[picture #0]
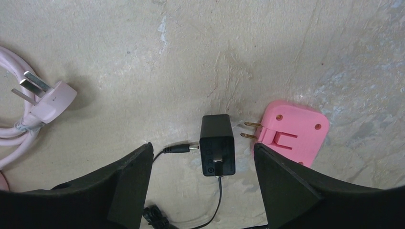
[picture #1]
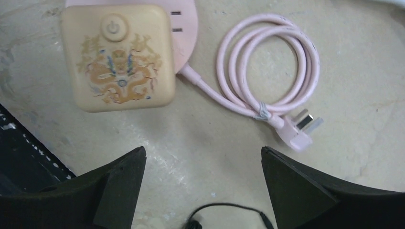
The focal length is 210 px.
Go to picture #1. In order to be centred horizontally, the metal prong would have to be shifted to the left.
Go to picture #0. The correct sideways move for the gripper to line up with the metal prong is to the left.
